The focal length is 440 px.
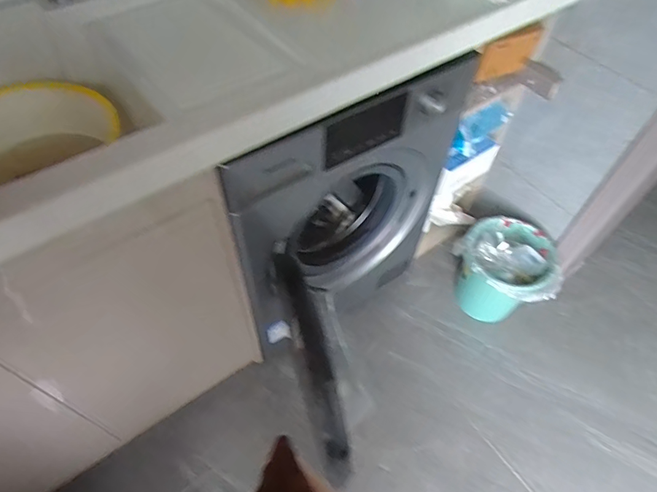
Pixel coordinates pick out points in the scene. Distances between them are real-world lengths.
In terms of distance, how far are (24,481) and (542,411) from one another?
134.6 centimetres

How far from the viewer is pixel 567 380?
1.315 m

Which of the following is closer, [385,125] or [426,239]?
[385,125]

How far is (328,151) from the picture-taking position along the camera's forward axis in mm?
800

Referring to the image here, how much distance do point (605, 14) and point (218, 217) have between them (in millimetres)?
971

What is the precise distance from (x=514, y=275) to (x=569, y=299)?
14.88 inches

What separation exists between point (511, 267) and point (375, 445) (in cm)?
64.2

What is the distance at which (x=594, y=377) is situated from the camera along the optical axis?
1.304m

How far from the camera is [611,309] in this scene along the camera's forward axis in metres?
1.447

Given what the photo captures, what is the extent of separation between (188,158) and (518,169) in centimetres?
111.0

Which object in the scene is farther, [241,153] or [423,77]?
[423,77]

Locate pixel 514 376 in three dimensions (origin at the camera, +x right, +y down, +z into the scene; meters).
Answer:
(0.569, 0.400, 1.343)

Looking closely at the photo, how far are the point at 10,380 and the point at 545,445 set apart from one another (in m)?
1.316

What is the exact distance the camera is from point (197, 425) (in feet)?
3.958

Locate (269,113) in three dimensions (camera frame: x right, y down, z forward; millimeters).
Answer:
(-89, -200, 660)

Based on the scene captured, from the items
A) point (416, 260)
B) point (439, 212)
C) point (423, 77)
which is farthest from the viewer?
point (416, 260)

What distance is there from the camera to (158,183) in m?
0.621

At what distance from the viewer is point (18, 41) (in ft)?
2.965

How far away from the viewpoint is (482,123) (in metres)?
1.207

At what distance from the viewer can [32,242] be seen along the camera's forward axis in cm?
54.6

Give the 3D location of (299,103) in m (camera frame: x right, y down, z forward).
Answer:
(-0.044, -0.221, 0.678)

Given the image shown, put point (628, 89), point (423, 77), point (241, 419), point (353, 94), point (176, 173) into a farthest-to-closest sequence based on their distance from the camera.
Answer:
point (241, 419), point (628, 89), point (423, 77), point (353, 94), point (176, 173)

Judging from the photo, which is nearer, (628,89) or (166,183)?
(166,183)
